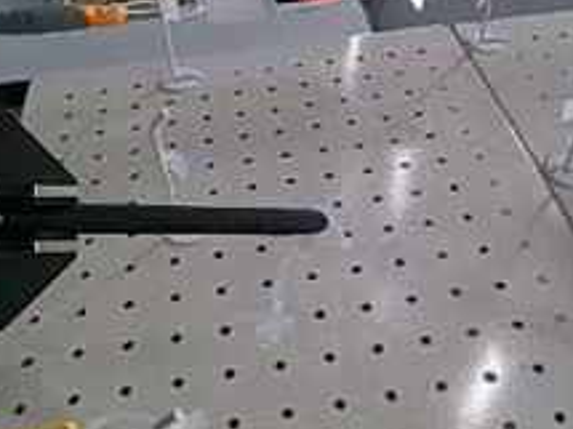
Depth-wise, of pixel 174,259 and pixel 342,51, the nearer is pixel 174,259.
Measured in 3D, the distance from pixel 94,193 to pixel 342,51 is 26 cm.
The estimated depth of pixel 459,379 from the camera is 32 cm.
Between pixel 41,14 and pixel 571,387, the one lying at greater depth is pixel 41,14.
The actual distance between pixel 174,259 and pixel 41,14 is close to 22 cm.
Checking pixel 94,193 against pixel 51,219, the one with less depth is pixel 51,219.
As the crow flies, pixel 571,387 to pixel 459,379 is 6 cm.
